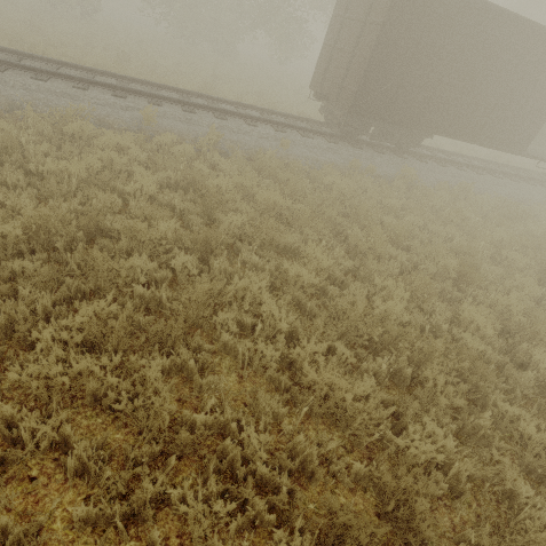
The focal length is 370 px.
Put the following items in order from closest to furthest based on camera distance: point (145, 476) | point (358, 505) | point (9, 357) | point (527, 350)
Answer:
point (145, 476) < point (9, 357) < point (358, 505) < point (527, 350)

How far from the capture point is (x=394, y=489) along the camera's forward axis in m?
3.37

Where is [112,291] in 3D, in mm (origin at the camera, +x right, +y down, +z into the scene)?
(-1838, 206, 4088)

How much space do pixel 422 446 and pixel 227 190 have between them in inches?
227

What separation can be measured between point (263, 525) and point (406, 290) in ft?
14.5

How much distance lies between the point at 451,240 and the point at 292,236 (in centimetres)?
515

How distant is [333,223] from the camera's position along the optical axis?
8.12 m

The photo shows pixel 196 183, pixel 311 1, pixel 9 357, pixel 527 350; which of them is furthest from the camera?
pixel 311 1

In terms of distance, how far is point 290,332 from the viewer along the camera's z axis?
5074mm

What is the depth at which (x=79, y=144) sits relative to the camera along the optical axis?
791 centimetres

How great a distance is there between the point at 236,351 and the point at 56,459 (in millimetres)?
2113

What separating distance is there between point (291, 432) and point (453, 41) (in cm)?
1228

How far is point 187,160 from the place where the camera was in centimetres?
836

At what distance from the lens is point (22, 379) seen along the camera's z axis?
9.81 ft

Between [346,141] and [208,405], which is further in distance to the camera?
[346,141]

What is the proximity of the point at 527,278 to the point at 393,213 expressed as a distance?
3093mm

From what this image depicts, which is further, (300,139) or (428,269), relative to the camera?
(300,139)

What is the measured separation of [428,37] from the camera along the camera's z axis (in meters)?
10.8

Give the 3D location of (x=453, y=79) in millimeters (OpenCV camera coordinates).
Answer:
(5675, -6120, 11833)

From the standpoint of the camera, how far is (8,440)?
303 cm

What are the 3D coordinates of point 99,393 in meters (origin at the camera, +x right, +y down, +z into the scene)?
(-1.72, 1.18, 3.53)

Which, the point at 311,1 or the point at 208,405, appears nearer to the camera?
the point at 208,405

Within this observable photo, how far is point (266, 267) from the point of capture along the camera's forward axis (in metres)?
6.00
